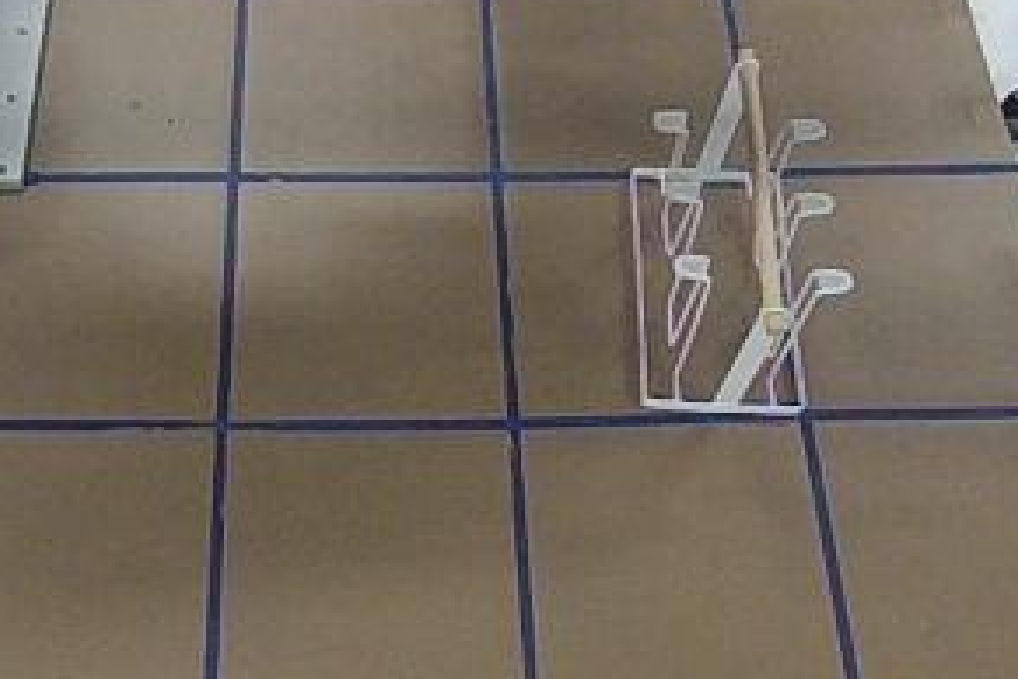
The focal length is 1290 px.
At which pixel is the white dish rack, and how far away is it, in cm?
(729, 306), 110.7 cm
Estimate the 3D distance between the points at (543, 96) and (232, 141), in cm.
29.6
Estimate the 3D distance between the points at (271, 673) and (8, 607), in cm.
20.9
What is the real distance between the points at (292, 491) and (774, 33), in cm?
65.0
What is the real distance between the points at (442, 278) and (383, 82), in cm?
21.8
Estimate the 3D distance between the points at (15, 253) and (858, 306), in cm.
73.6
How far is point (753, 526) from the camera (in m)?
1.014
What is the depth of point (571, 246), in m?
1.144
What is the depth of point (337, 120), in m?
1.213
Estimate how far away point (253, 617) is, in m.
0.985
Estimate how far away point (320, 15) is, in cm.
127.0
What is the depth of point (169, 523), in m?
1.021
